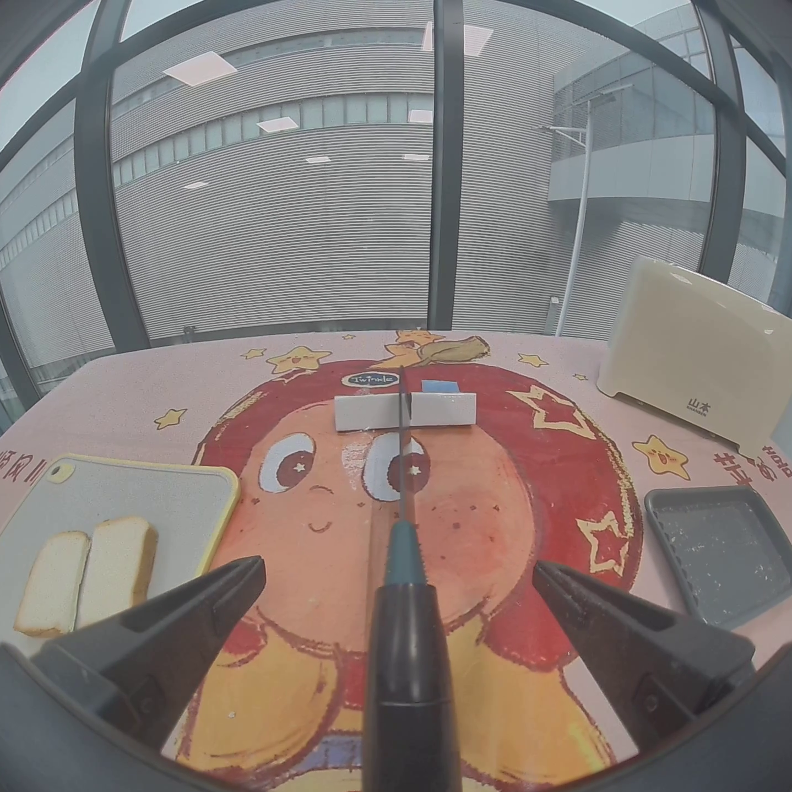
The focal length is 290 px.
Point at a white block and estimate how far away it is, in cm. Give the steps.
Pixel: (432, 410)
Endpoints: (411, 409), (476, 409)
Size in pixels = 476 - 411 = 65 px
Actual size ≈ 5.3 cm
Depth = focal length × actual size / size in pixels = 290 × 5.3 / 65 = 23.6 cm
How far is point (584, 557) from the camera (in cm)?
14.0
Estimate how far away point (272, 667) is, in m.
0.098
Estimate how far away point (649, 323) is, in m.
0.225
